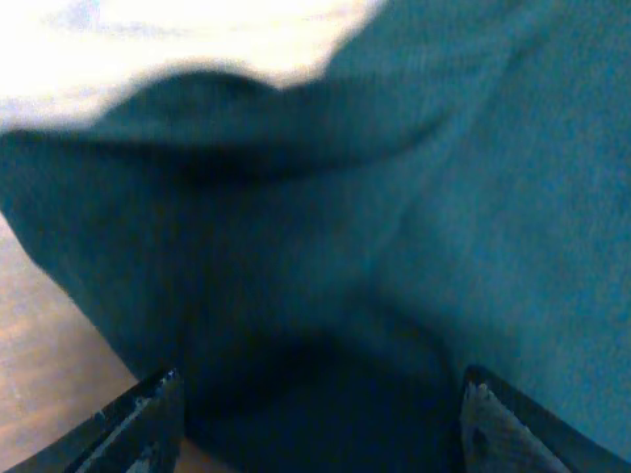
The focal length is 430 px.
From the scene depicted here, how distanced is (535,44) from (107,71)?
0.517ft

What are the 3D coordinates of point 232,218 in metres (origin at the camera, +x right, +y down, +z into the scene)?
(-0.024, -0.005, 0.124)

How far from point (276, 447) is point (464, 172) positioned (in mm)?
97

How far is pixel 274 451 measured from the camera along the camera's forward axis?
100 millimetres

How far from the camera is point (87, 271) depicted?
11.6 cm

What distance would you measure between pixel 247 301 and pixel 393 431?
0.05 m

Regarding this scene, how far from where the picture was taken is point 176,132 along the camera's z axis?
0.13 metres

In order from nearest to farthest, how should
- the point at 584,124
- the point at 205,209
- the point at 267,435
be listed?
the point at 267,435, the point at 205,209, the point at 584,124

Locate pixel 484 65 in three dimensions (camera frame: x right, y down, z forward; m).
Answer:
(0.060, -0.061, 0.152)

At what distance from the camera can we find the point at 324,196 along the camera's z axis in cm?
12.9

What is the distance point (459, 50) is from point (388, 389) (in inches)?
4.76

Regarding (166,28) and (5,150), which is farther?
(166,28)

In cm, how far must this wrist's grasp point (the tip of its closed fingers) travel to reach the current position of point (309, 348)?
1.5

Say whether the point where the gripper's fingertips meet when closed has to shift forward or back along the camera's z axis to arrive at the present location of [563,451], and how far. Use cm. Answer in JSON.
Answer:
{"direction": "back", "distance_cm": 3.6}

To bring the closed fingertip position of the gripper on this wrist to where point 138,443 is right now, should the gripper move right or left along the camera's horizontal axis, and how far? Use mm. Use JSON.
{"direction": "left", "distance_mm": 30}

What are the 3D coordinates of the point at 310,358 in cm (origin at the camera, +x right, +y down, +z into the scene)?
(-0.1, 3.1, 10.9)

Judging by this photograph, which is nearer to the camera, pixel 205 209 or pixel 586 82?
pixel 205 209

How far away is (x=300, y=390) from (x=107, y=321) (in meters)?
0.05

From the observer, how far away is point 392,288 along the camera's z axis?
117mm

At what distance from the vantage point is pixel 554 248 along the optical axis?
12.5 cm

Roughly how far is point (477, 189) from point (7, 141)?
148mm

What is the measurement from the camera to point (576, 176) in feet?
0.45

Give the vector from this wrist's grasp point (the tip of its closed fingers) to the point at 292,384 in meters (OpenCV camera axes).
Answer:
(-0.004, 0.003, 0.011)

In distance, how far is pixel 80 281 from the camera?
0.378ft

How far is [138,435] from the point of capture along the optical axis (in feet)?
0.24

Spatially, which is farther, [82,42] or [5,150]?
[82,42]

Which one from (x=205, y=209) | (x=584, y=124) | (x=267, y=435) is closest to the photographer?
(x=267, y=435)
